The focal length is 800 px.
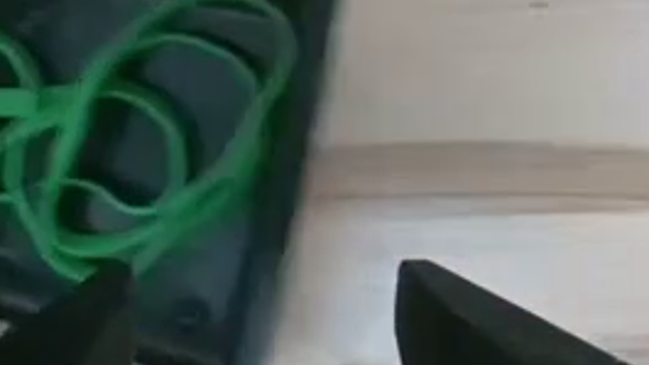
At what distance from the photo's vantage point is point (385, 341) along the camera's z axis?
18.1cm

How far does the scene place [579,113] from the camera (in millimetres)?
166

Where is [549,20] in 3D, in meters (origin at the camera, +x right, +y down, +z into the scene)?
(0.044, -0.032, 0.164)

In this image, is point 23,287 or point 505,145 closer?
point 505,145

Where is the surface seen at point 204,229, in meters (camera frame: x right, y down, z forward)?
(-0.027, 0.010, 0.177)

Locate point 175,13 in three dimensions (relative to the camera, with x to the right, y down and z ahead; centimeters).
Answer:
(-3.3, -3.7, 16.9)

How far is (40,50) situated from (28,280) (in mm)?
57

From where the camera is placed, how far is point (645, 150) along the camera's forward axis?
0.17m

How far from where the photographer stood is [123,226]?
0.596ft

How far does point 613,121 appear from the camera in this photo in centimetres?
16.5

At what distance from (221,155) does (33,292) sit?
0.201 ft

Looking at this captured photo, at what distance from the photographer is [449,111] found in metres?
0.17

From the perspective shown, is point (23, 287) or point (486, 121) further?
point (23, 287)

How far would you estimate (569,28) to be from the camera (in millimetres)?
163

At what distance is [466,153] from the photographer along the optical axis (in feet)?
0.56

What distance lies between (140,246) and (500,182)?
0.258ft

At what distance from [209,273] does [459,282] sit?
3.60 inches

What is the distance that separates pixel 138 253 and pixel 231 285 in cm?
2.3

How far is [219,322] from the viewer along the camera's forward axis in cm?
18.4

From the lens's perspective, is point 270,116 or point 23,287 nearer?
point 270,116

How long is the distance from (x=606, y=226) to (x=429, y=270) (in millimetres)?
75
